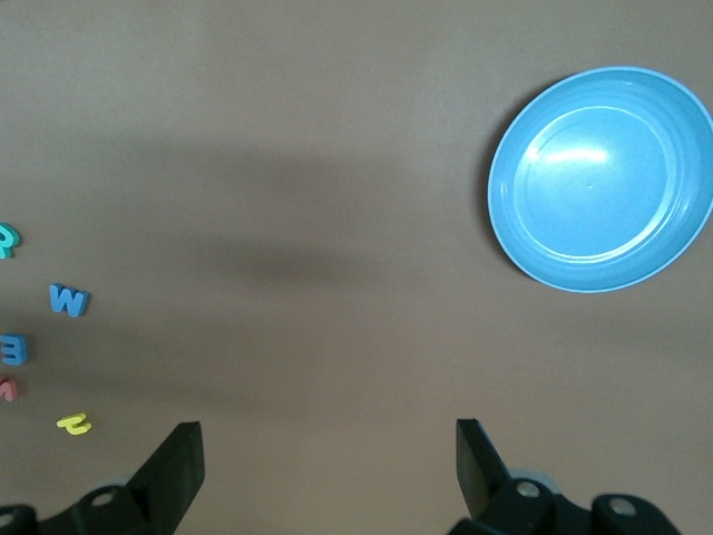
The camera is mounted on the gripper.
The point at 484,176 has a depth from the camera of 16 inches.
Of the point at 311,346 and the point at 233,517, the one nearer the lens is the point at 311,346.
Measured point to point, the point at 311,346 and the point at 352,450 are 6 inches apart.
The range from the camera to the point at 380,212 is 17 inches.
